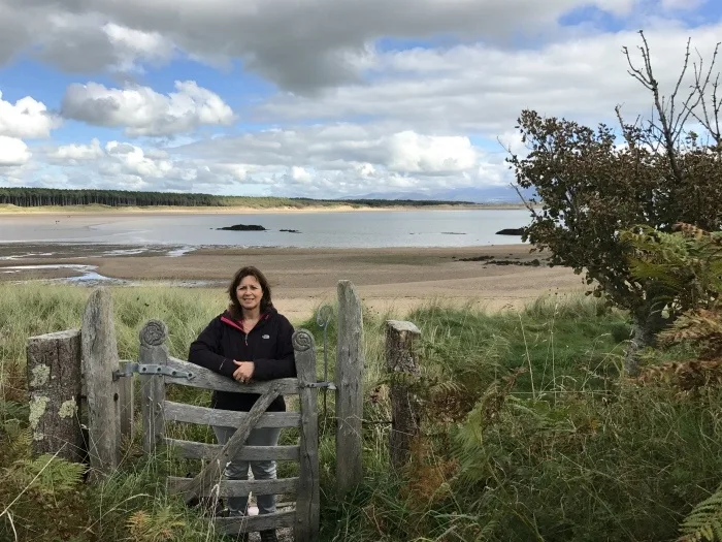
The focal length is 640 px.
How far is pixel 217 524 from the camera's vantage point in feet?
13.9

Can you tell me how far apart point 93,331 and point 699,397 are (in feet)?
11.8

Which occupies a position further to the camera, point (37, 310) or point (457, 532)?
point (37, 310)

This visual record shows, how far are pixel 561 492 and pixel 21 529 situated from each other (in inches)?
108

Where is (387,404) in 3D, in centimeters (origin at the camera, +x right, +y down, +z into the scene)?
(26, 132, 630)

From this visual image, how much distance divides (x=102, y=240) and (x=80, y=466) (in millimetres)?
53268

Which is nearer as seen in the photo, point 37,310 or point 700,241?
point 700,241

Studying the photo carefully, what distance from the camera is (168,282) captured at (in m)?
22.5

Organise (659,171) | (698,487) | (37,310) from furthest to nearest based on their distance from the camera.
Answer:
(37,310), (659,171), (698,487)

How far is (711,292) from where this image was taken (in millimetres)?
3242

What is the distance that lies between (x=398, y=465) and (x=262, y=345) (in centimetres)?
129

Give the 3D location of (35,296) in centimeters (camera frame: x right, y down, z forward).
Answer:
(-666, 53, 1304)

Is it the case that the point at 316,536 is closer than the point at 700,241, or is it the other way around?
the point at 700,241

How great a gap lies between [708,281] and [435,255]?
3602 centimetres

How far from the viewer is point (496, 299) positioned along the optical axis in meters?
18.9

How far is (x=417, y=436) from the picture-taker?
4156 mm

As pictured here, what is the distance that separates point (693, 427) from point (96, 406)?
3.51 metres

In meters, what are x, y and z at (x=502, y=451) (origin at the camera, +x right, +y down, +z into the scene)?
(0.75, 0.96, 3.38)

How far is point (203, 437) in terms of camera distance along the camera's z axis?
6047 millimetres

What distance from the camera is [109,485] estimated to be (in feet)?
12.9

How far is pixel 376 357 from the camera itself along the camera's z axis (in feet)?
27.2

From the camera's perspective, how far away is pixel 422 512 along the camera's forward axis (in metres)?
3.54

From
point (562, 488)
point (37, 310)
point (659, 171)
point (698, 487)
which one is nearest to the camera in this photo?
point (698, 487)
